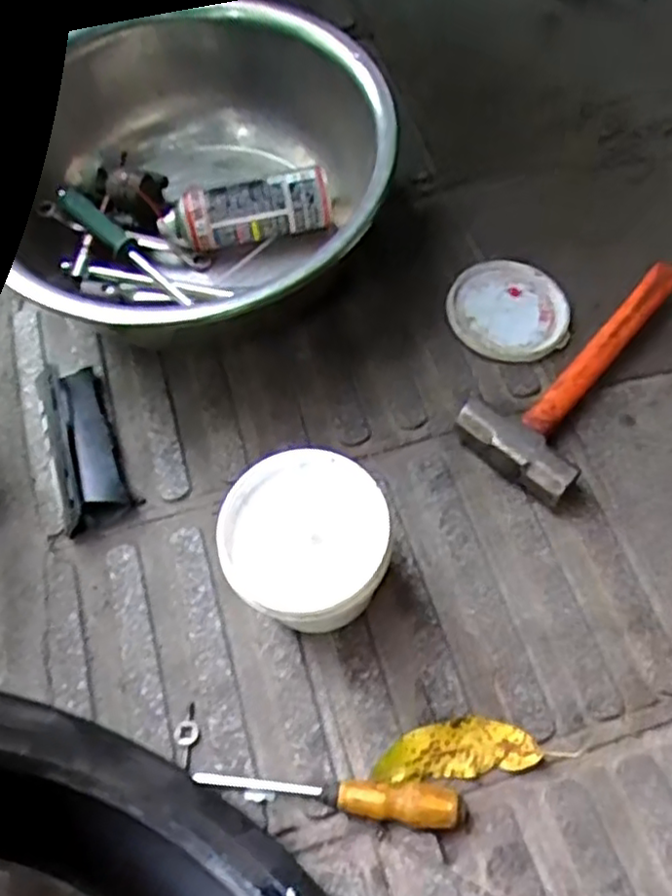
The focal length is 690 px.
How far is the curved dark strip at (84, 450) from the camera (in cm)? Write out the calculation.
Edge pixels: (45, 366), (77, 533)
Real size parallel to the image plane ≈ 16.5 cm
Size in the image = √((77 − 45)² + (533 − 366)²) = 170 px
Depth = focal length × real size ÷ size in the image = 690 × 16.5 ÷ 170 = 67.0 cm
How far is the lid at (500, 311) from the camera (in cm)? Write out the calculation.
Edge pixels: (445, 311), (571, 311)
Real size parallel to the image plane ≈ 13.4 cm
Size in the image = 571 − 445 = 126 px
Depth = focal length × real size ÷ size in the image = 690 × 13.4 ÷ 126 = 73.4 cm
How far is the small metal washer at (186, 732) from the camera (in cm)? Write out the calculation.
Edge pixels: (187, 717), (187, 748)
Real size parallel to the image plane ≈ 2.5 cm
Size in the image = 748 − 717 = 31 px
Depth = focal length × real size ÷ size in the image = 690 × 2.5 ÷ 31 = 55.6 cm
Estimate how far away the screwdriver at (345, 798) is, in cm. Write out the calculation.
Edge pixels: (195, 783), (463, 805)
Real size parallel to the image plane ≈ 20.5 cm
Size in the image = √((463 − 195)² + (805 − 783)²) = 269 px
Depth = focal length × real size ÷ size in the image = 690 × 20.5 ÷ 269 = 52.6 cm
